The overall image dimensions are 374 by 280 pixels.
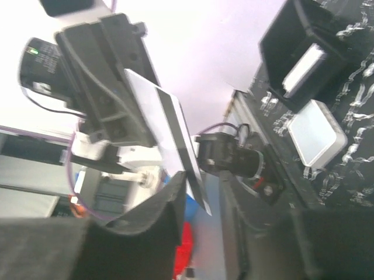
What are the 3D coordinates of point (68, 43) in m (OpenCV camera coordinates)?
(-0.091, -0.075, 0.202)

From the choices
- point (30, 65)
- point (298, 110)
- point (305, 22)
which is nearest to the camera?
point (30, 65)

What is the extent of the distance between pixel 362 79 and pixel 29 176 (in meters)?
3.836

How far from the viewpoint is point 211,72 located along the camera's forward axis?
2.448 ft

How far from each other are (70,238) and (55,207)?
3.696 metres

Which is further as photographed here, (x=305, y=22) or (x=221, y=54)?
(x=221, y=54)

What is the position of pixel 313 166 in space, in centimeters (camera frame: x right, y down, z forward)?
(19.5, 4.2, 37.4)

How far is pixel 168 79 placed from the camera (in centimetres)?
75.5

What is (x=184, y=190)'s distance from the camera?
0.138 metres

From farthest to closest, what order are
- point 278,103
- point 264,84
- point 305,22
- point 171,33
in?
point 171,33 > point 264,84 > point 278,103 > point 305,22

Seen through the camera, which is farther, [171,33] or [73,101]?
[171,33]

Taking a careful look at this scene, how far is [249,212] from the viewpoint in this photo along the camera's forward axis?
79mm

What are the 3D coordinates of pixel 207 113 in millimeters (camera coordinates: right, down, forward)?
(69, -88, 824)

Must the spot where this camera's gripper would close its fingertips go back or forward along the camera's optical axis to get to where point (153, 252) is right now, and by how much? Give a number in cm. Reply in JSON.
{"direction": "back", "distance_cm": 8.9}

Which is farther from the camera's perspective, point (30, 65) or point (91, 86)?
point (30, 65)

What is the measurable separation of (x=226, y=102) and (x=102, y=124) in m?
0.621

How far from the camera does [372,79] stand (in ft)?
1.054

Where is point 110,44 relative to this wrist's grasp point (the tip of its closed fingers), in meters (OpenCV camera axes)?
(-0.071, -0.097, 0.059)

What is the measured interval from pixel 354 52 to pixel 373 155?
0.170 metres

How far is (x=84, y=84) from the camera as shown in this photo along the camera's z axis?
0.217 m

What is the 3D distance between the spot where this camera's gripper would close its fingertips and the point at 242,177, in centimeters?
46.1

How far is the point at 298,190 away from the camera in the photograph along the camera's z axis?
415 mm

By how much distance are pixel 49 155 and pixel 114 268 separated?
1.094 metres

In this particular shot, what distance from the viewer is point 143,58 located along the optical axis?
0.799ft

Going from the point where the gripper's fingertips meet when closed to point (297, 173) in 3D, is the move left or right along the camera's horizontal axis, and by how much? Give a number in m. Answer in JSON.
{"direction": "right", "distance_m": 0.184}

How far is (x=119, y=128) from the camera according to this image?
0.222 metres

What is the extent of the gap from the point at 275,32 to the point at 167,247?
0.518 m
